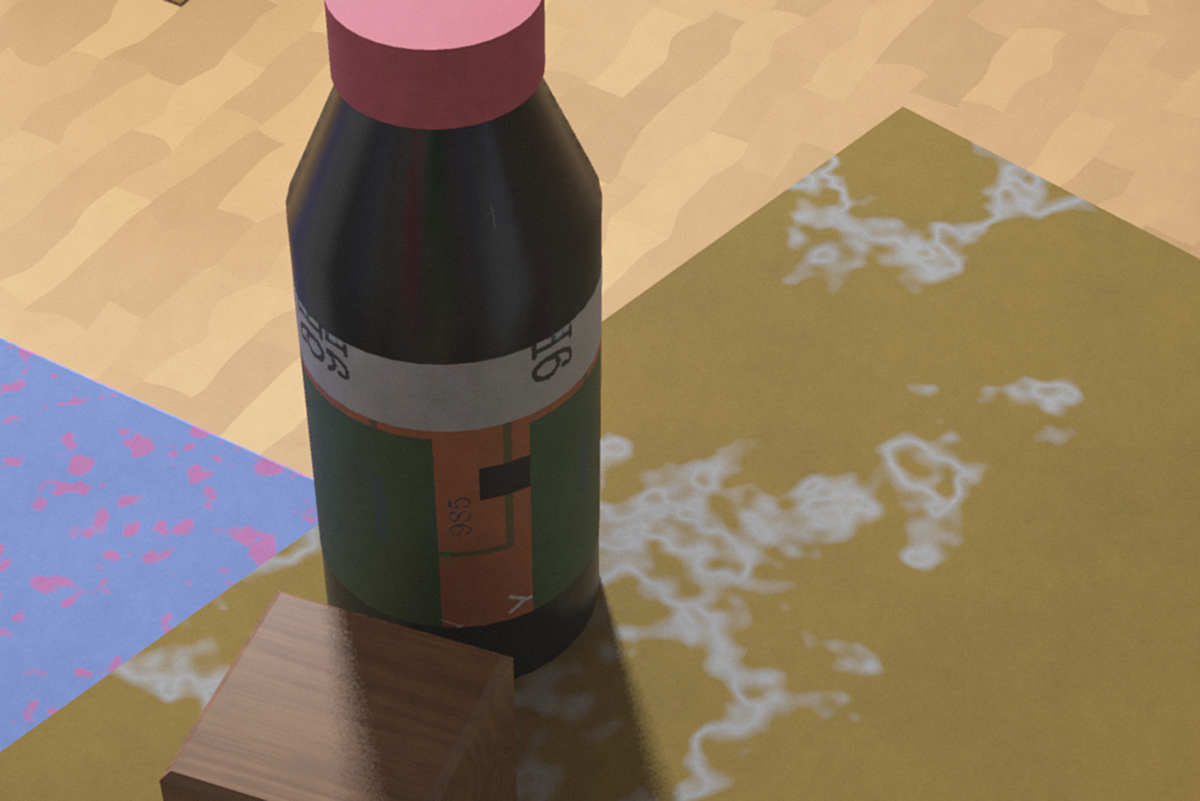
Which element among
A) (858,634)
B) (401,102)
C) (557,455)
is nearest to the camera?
(401,102)

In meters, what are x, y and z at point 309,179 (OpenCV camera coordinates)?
(-0.041, -0.031, 0.342)

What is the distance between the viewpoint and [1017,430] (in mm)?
437

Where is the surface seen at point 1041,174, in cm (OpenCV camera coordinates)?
(36.5, -18.6, 199.6)

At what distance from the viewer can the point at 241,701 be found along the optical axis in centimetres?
34.2

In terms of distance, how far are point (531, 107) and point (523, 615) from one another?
0.091 meters

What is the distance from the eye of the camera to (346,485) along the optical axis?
14.55 inches

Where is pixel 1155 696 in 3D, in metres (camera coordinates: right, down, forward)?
(0.090, 0.048, 0.393)

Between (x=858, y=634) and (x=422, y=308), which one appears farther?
(x=858, y=634)

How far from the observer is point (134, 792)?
0.377m

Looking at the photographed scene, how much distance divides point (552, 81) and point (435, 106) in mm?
1780

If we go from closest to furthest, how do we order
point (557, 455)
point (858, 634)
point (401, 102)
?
point (401, 102), point (557, 455), point (858, 634)

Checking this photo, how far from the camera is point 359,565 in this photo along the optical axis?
380 mm

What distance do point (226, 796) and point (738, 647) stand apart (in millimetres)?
102

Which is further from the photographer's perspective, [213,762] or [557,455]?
[557,455]

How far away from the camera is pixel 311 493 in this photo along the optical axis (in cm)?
42.5

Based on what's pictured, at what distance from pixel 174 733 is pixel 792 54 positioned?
178.4 cm

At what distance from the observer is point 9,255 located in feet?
6.274

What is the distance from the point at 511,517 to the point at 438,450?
0.76 inches

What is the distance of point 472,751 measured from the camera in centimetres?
34.1

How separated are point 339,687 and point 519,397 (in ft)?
0.162

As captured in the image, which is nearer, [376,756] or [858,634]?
[376,756]

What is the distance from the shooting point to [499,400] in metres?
0.351
